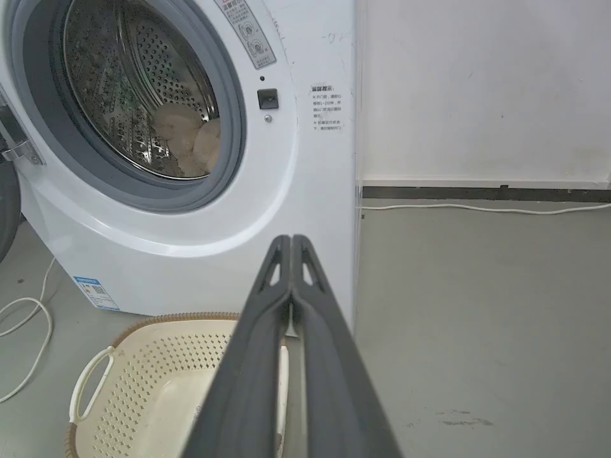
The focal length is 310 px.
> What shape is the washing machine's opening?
The washing machine's opening is round.
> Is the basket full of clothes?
No, the visible part of the basket looks empty.
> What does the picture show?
A gripper points toward an open white front-loading washing machine with something soft and beige inside, and a cream basket sits on the gray floor in front of it.
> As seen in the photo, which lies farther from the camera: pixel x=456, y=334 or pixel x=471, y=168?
Pixel x=471, y=168.
